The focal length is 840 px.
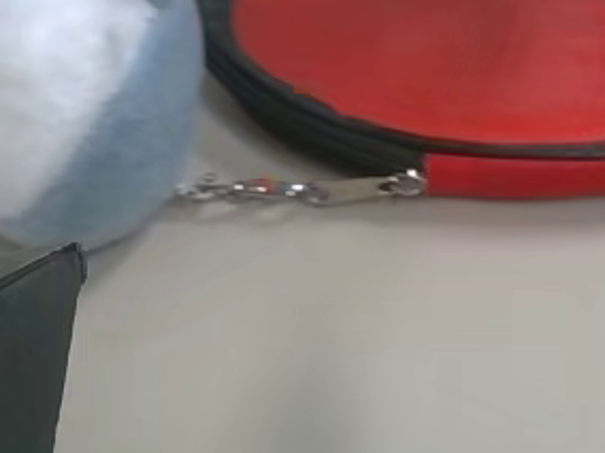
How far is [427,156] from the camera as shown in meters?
0.229

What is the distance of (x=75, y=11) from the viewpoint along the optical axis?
7.62 inches

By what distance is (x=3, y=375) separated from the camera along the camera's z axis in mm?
76

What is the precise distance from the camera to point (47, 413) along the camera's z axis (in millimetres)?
89

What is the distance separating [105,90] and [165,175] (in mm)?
29

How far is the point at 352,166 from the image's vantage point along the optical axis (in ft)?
0.798

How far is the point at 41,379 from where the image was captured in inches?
3.44

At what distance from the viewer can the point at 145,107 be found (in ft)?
0.653

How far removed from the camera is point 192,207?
24.7 cm

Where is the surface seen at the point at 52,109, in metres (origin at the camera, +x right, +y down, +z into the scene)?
(-0.058, -0.027, 0.192)

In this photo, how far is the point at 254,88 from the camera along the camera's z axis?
24.8 centimetres

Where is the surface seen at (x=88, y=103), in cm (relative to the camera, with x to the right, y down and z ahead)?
(-4.9, -2.9, 19.3)

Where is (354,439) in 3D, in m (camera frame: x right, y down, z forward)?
(0.012, 0.050, 0.198)
